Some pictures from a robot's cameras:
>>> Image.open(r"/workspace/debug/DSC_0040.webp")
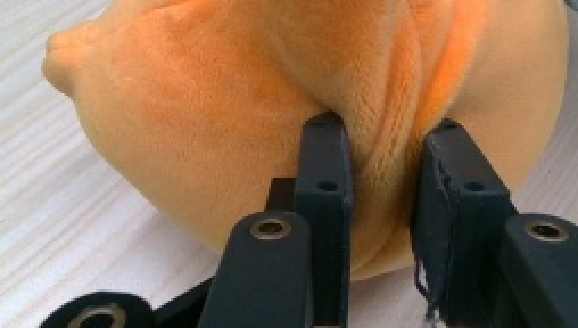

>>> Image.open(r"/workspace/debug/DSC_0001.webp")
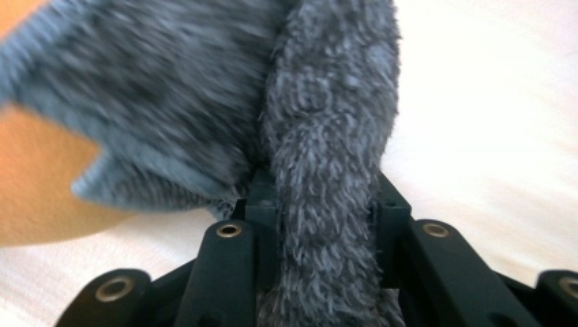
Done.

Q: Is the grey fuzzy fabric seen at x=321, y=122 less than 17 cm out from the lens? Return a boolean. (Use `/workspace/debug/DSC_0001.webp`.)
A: True
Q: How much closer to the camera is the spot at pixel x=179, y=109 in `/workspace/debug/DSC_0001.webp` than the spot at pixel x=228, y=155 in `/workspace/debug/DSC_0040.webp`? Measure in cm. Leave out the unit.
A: 2.5
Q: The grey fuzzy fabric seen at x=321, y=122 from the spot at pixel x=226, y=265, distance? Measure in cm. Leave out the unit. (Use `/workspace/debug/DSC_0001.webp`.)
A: 4.1
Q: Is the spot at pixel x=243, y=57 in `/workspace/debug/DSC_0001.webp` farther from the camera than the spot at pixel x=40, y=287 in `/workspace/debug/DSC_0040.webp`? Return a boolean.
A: False
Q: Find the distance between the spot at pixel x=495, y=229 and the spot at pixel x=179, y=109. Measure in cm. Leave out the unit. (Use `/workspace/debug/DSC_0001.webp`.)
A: 14.1
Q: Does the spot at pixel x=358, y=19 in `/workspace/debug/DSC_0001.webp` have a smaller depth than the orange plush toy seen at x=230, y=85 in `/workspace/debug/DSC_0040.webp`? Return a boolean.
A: True
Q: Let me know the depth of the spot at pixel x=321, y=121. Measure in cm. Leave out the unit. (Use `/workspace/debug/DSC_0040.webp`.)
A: 9.6
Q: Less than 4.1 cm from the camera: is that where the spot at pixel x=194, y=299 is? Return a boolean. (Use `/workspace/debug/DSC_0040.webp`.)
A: False
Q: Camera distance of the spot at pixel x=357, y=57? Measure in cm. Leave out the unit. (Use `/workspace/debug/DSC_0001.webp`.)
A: 7.8
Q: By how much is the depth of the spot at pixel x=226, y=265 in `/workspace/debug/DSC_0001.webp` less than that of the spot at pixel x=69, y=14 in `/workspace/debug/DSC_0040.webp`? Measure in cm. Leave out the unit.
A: 18.9
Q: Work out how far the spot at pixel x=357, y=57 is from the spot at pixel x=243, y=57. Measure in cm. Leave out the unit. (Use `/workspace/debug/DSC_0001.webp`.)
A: 3.2
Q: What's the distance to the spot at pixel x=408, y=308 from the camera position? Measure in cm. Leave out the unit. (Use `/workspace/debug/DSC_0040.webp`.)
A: 15.8
